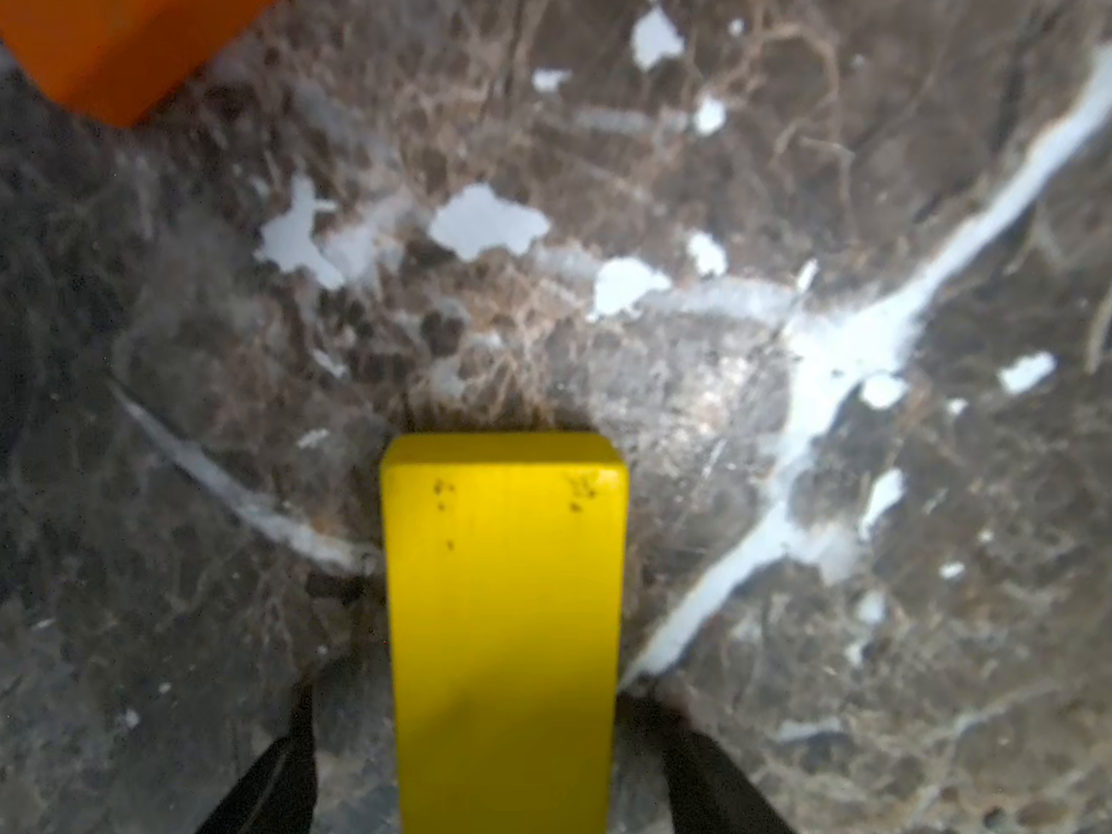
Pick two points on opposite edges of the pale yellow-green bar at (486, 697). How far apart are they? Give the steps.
True span: about 2.9 cm
Endpoints: (395, 697), (613, 697)
Span in the image = 613 - 395 = 218 px
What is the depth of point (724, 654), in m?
0.091
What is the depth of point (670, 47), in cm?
7.0
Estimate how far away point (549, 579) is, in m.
0.072
